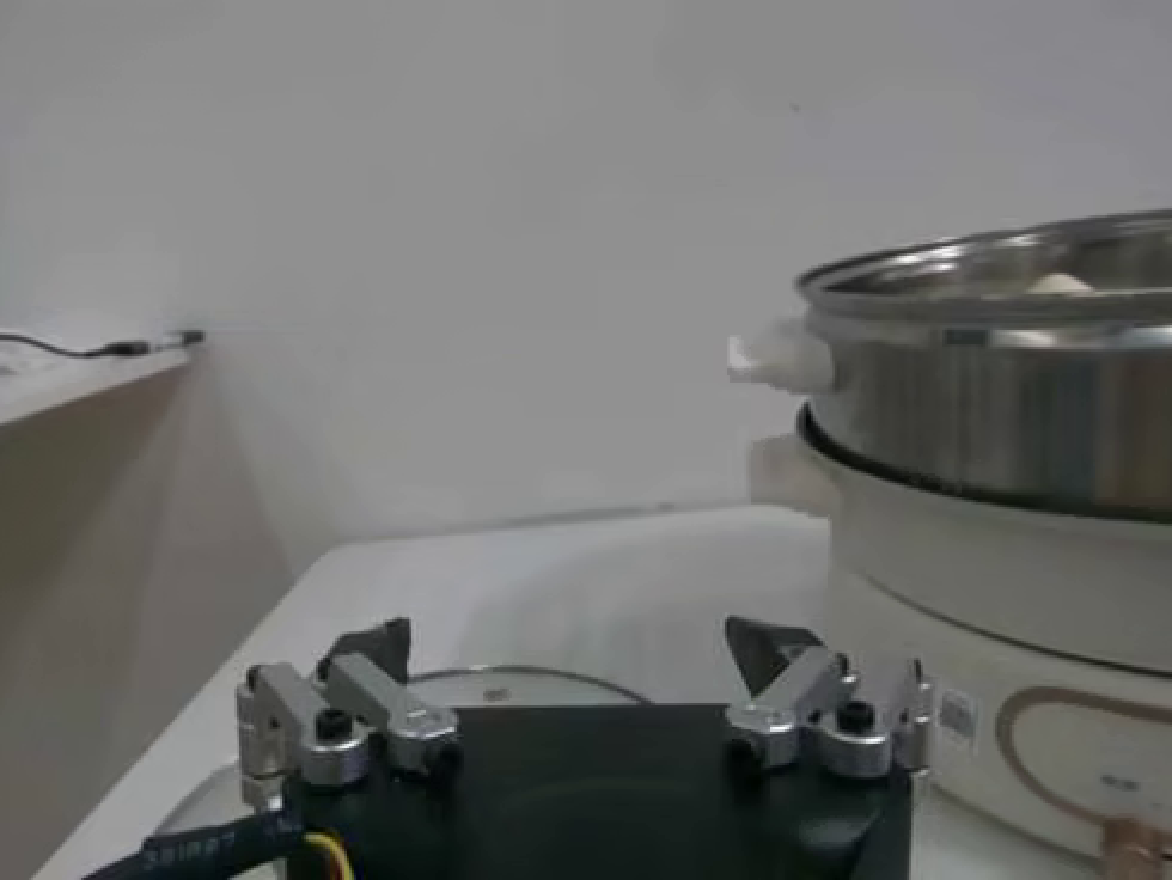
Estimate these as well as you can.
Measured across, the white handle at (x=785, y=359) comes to 47 millimetres.
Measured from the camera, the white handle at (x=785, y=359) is 344 millimetres away.
